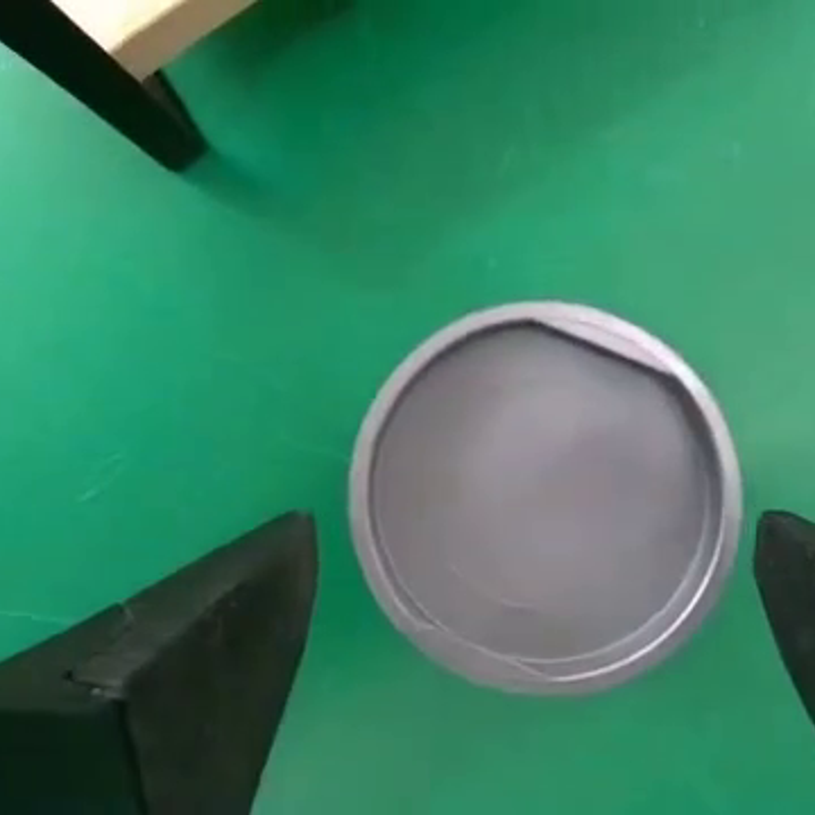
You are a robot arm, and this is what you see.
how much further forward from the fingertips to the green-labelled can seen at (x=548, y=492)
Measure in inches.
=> 0.6 in.
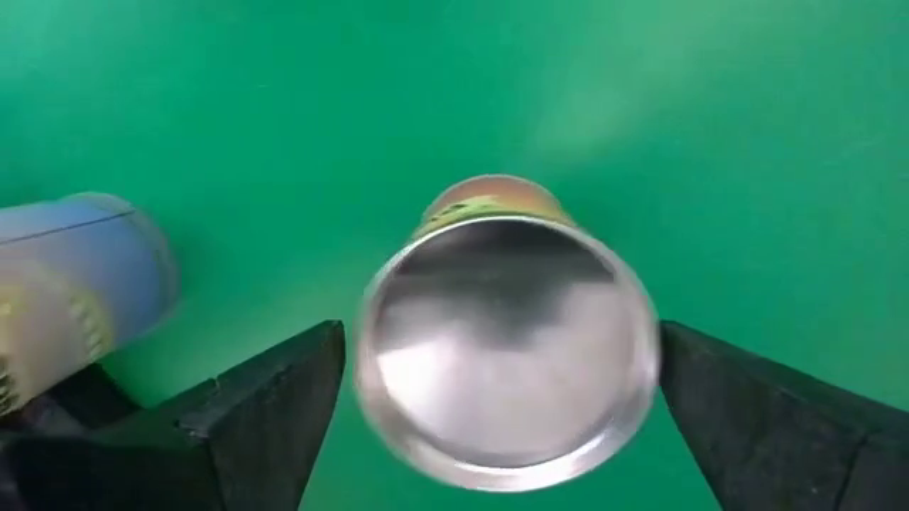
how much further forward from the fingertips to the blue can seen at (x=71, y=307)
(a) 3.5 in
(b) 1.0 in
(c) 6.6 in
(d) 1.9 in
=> d
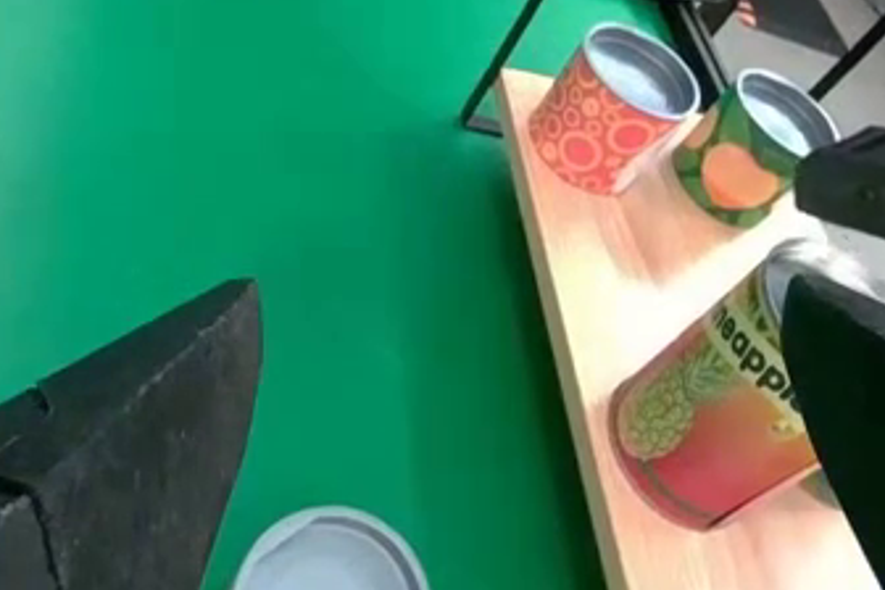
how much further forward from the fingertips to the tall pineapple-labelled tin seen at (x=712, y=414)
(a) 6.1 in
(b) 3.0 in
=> a
